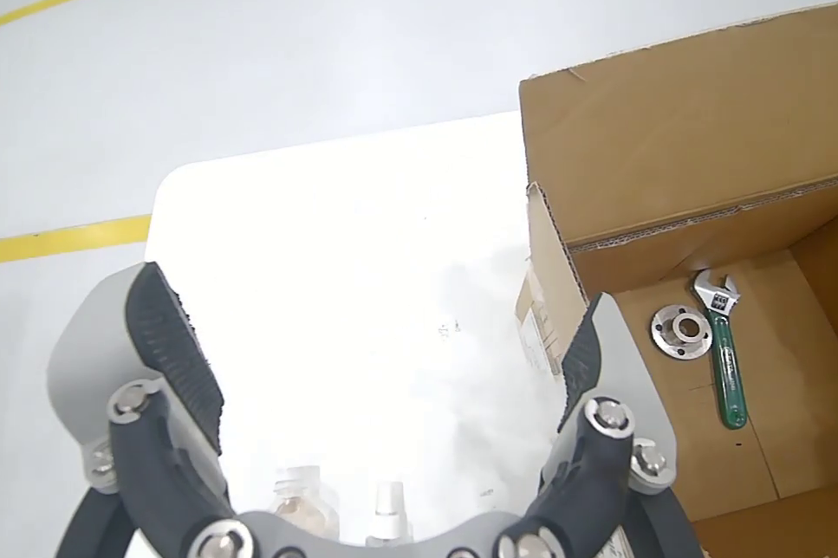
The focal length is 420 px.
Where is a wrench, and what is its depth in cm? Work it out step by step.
Pixel: (717, 300)
Opposite edges: (715, 285), (745, 424)
Size in pixels = √((745 - 715)² + (424 - 285)²) = 142 px
True size ≈ 13.6 cm
Depth = focal length × true size / size in pixels = 420 × 13.6 / 142 = 40.2 cm
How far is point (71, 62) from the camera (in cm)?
171.3
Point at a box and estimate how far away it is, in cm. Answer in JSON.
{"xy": [760, 153], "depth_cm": 27.0}
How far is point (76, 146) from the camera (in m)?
1.53
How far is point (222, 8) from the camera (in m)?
1.66
